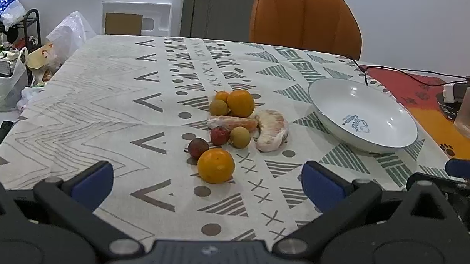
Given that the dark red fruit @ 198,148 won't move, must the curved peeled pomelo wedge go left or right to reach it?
Left.
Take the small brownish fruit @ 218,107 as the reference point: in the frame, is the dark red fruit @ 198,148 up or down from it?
Down.
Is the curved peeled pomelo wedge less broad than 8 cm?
Yes.
